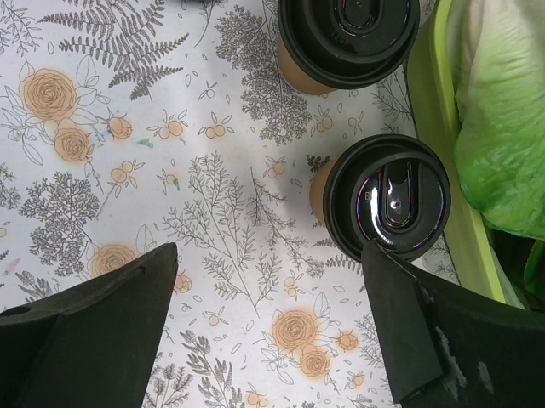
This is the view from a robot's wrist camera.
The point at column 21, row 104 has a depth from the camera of 26cm.
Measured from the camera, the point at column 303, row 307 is 32cm away.
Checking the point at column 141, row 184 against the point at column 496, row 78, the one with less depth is the point at column 496, row 78.
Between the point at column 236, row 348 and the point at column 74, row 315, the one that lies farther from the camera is the point at column 236, row 348.
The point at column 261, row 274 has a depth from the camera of 31cm.
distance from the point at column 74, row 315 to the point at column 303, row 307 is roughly 26cm
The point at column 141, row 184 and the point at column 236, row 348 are 17cm apart.
